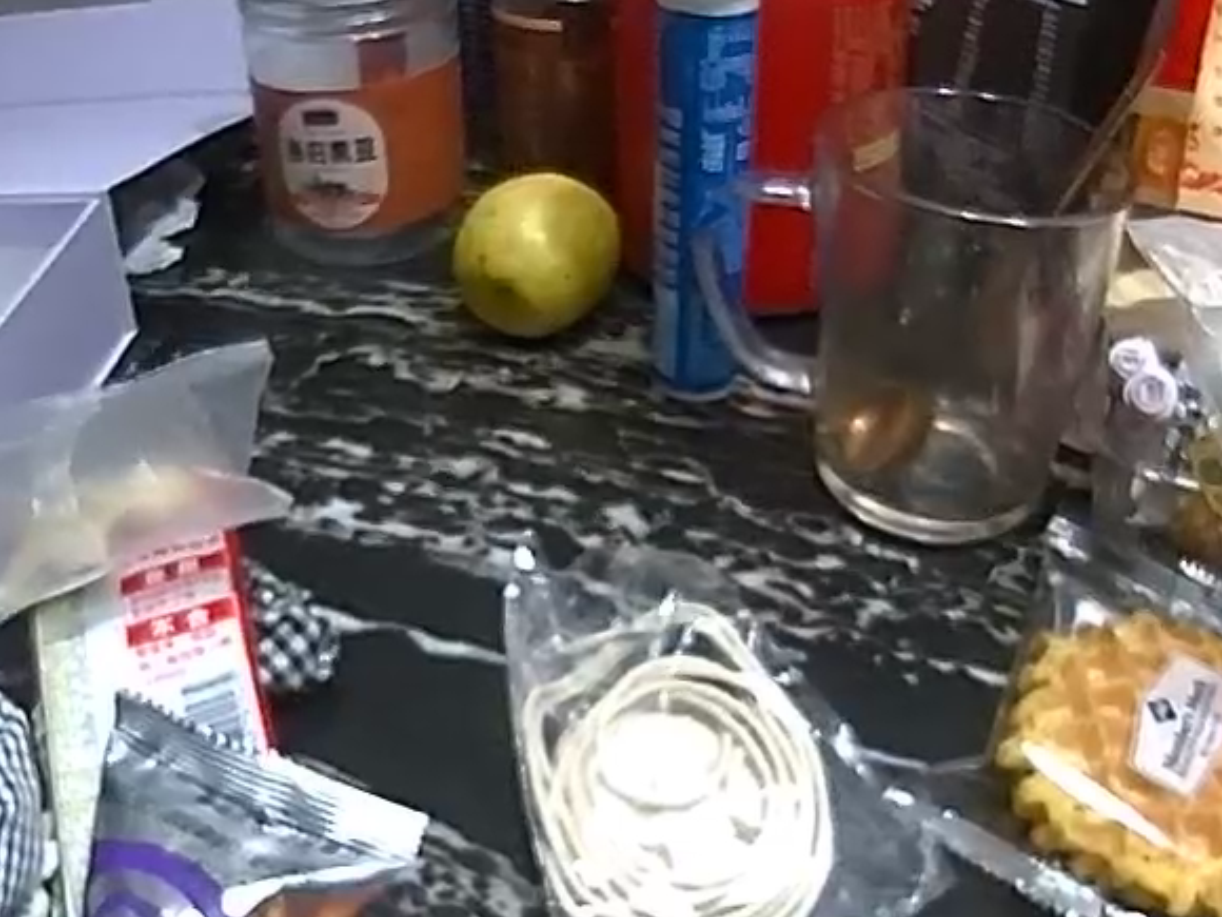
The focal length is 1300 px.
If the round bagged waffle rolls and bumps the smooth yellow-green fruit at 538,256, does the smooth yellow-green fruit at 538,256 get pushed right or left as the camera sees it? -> left
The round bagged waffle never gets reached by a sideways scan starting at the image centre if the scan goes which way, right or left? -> left
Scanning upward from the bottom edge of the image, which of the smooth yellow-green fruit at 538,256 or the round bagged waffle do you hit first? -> the round bagged waffle
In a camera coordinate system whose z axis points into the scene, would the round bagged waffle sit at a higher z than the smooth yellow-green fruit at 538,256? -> no
